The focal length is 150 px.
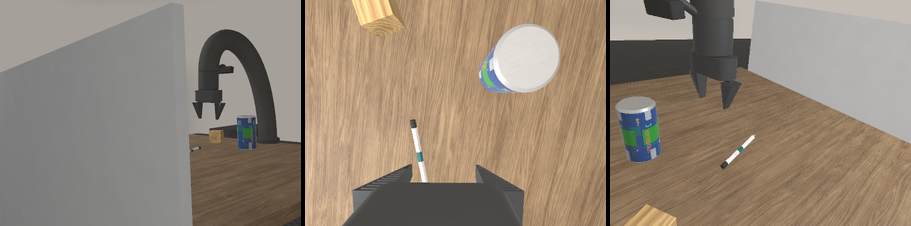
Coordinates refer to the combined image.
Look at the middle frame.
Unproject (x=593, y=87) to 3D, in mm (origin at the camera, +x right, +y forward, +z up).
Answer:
(241, 268, 45)

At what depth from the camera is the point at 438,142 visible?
289 mm

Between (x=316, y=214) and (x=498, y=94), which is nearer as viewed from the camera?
(x=498, y=94)

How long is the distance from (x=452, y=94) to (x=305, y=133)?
0.955 feet

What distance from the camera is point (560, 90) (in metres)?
0.270

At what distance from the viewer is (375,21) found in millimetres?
221

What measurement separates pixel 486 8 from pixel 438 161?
11.08 inches

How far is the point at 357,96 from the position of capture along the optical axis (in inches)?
11.10

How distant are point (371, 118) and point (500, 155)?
0.252 m

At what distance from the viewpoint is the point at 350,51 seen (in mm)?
272

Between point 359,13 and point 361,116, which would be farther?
point 361,116

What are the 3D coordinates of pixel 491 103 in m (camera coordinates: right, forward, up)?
(0.065, 0.277, 0.017)

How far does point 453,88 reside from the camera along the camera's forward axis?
0.275 m

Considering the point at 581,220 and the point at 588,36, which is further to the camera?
the point at 581,220

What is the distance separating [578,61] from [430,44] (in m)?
0.255

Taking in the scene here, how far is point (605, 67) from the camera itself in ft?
0.864

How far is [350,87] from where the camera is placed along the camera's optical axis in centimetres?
28.0
